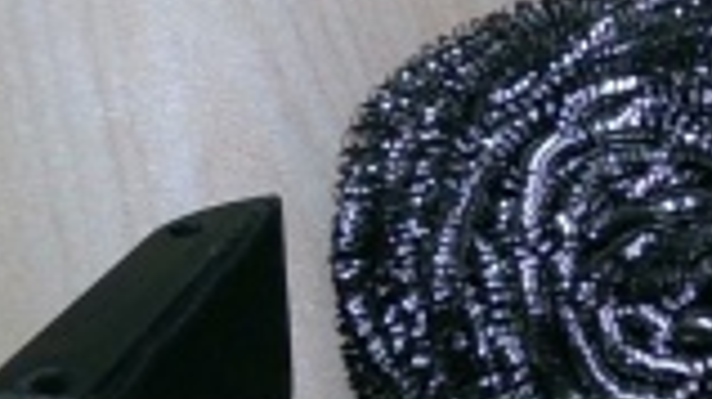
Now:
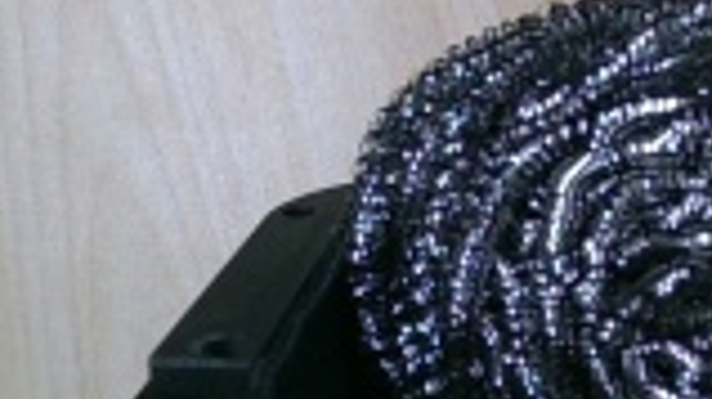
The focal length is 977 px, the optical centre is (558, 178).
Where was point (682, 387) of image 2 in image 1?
moved
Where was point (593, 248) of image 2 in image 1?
moved
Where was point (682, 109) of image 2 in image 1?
moved
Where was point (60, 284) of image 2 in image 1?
[70, 4]
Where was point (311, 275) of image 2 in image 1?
on the gripper
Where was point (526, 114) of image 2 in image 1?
moved
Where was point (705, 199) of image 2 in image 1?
moved
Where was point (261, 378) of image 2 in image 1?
on the gripper
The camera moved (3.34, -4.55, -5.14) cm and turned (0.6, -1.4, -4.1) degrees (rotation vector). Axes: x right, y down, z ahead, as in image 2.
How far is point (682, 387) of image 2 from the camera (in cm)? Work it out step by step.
Same point in image 1: it moved, so can't triangulate
Estimated depth ~ 6.3 cm
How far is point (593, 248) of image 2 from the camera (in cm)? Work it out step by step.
Same point in image 1: it moved, so can't triangulate
Estimated depth ~ 6.4 cm
